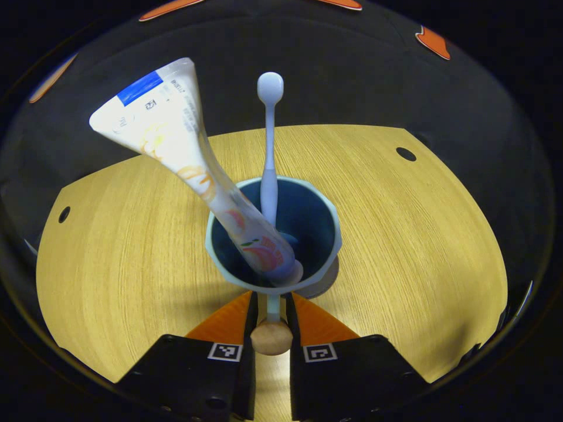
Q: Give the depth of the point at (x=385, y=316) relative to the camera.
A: Approximately 17.3 cm.
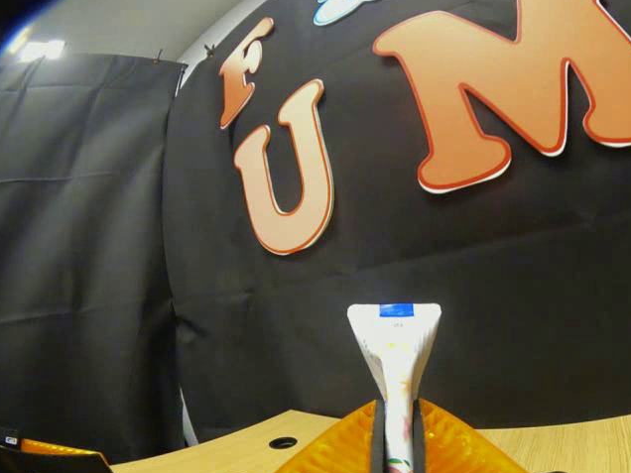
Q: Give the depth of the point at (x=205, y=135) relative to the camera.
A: Approximately 83.5 cm.
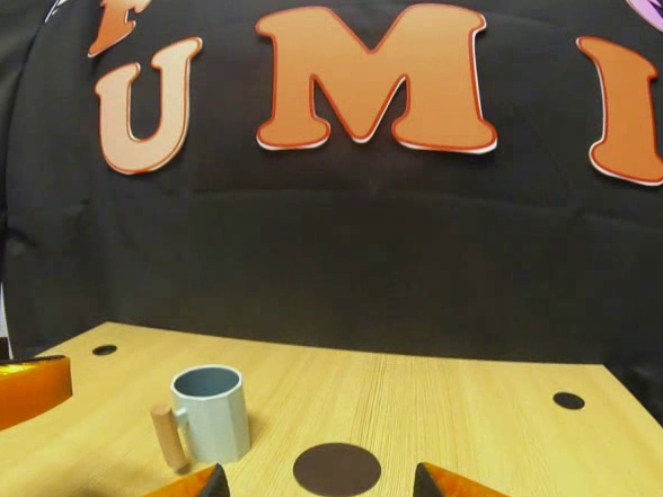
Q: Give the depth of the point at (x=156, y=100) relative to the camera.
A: Approximately 59.7 cm.
